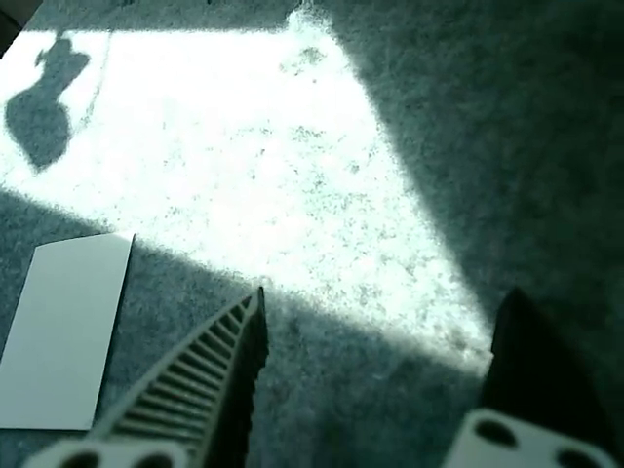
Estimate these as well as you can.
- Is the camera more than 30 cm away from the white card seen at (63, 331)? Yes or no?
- no
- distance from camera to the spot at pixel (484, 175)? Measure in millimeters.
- 162 mm
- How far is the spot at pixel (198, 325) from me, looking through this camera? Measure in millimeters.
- 175 mm
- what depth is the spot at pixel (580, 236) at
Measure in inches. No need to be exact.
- 6 in
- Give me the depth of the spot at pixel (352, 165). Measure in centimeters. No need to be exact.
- 18 cm
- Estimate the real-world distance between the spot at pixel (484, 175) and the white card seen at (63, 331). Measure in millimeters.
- 193 mm
